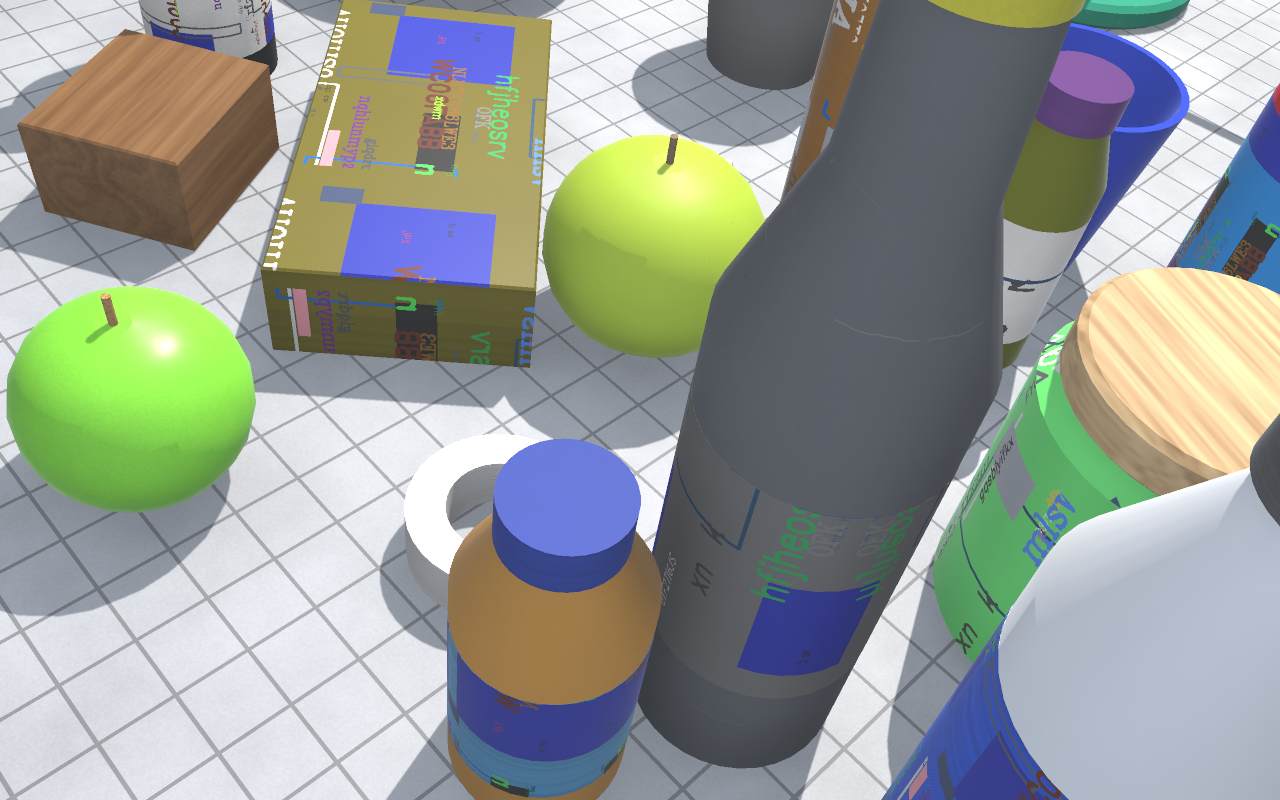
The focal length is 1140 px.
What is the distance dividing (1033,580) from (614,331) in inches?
7.73

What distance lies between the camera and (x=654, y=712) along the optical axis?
31.2 centimetres

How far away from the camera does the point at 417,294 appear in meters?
0.375

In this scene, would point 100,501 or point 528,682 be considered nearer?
point 528,682

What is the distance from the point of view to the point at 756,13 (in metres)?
0.513

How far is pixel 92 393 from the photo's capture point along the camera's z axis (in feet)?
0.986

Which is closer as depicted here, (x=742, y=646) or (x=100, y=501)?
(x=742, y=646)

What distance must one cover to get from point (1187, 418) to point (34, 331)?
29.9cm

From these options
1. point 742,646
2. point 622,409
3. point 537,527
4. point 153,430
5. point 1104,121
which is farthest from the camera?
point 622,409

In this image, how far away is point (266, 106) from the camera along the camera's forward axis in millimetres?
446

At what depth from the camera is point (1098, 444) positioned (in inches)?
10.77

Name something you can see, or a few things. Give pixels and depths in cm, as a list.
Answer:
- bottle (549, 627): 23.6 cm

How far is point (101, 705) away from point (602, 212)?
7.95 inches

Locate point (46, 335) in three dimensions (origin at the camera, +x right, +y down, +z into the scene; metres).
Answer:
(-0.161, -0.017, 0.310)

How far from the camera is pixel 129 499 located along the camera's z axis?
316 millimetres

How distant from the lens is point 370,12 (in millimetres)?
475

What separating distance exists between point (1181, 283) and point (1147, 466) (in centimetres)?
6.3

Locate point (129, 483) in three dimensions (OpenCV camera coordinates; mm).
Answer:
(-139, 23, 311)
